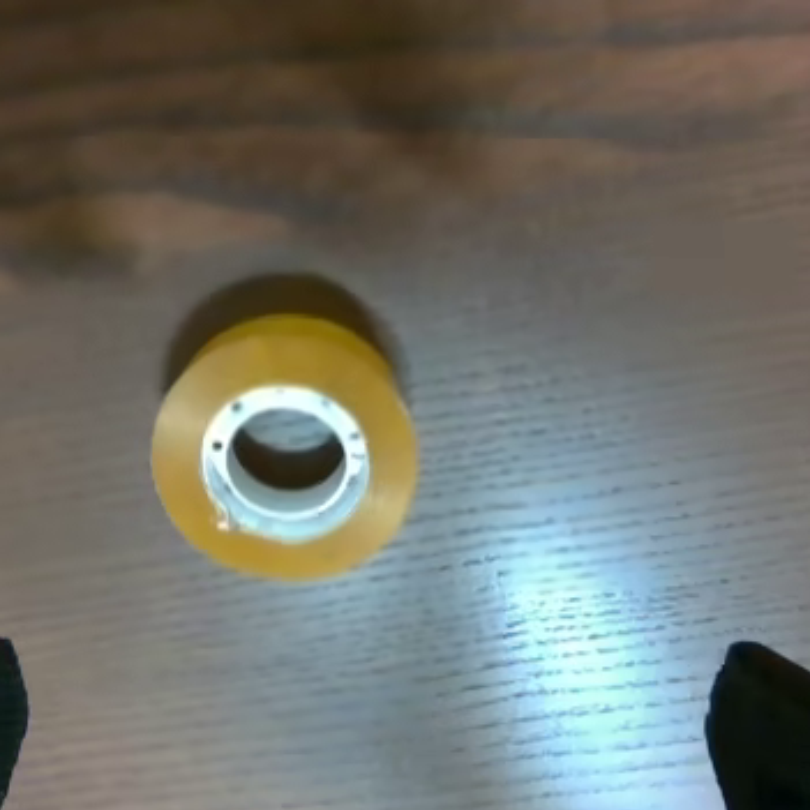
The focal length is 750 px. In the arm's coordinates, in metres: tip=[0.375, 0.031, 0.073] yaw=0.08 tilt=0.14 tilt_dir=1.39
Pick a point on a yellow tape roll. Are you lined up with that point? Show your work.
Yellow tape roll: pixel (282, 453)
Where the gripper would land: (344, 477)
Offset right in the image ≈ -0.014 m
Offset up in the image ≈ -0.001 m
Image right, in the arm's axes = (cos(yaw), sin(yaw)) = (cos(0.08), sin(0.08)) = (0.997, 0.080)
Image up, in the arm's axes = (-sin(yaw), cos(yaw)) = (-0.080, 0.997)
Move = offset right × image right + offset up × image up = -0.014 × (0.997, 0.080) + (-0.001) × (-0.080, 0.997) = (-0.014, -0.002) m
Target = tip + move = (0.375, 0.031) + (-0.014, -0.002) = (0.361, 0.029) m
Distance to move = √((-0.014)² + (-0.002)²) = 0.014 m
Lined up (within 0.02 m)? 0.014 < 0.02, so yes
